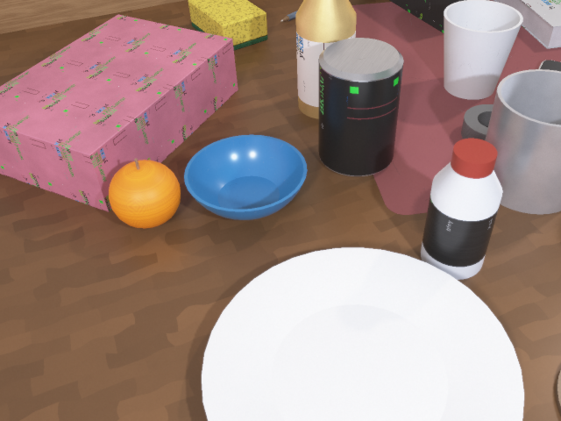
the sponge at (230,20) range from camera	29 in
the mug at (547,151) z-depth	18 in
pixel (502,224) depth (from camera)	20 in
